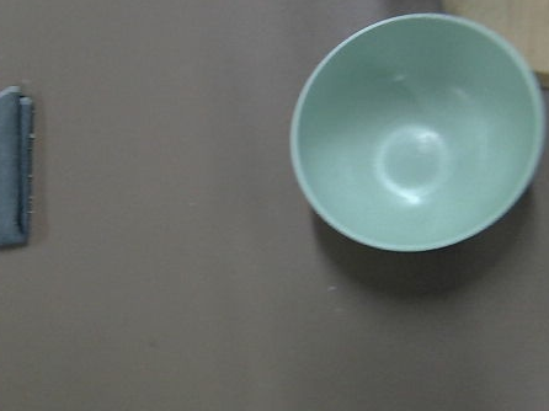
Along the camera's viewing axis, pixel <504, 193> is 12.1 in out.
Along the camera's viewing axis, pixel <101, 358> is 15.9 in out.
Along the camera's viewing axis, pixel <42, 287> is 16.9 in out.
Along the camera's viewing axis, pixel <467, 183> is 13.5 in out.
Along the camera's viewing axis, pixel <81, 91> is 17.7 in out.
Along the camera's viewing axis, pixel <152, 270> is 16.0 in out.
